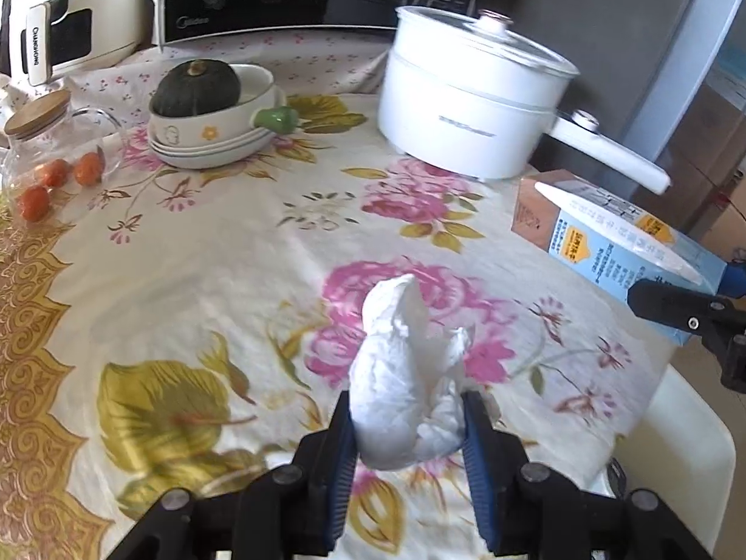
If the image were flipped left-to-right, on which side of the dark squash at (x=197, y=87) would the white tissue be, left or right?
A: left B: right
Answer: A: left
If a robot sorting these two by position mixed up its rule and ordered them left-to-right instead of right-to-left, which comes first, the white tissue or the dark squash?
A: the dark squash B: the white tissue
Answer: A: the dark squash
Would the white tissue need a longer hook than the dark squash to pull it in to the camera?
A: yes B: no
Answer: B: no
